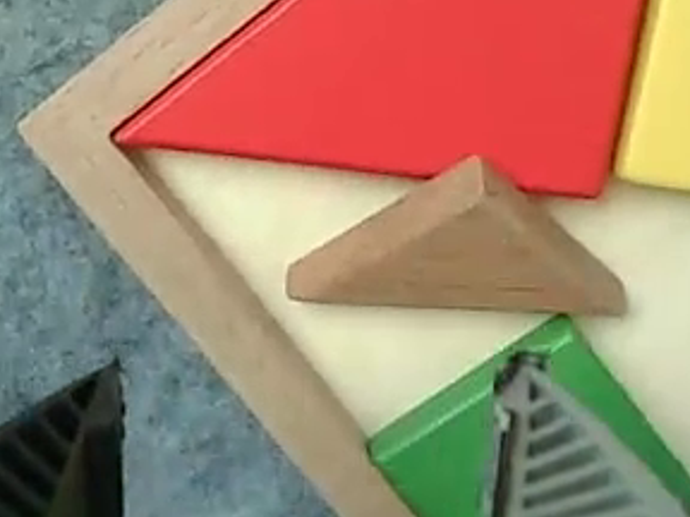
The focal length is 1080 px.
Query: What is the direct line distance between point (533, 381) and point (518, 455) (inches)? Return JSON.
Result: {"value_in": 0.6}
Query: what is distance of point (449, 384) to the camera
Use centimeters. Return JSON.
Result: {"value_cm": 16.9}
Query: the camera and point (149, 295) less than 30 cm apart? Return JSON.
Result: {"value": true}
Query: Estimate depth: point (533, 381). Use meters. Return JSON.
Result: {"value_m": 0.124}
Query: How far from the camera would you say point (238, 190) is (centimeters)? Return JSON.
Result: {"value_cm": 16.0}
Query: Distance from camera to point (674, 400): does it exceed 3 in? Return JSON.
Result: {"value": true}
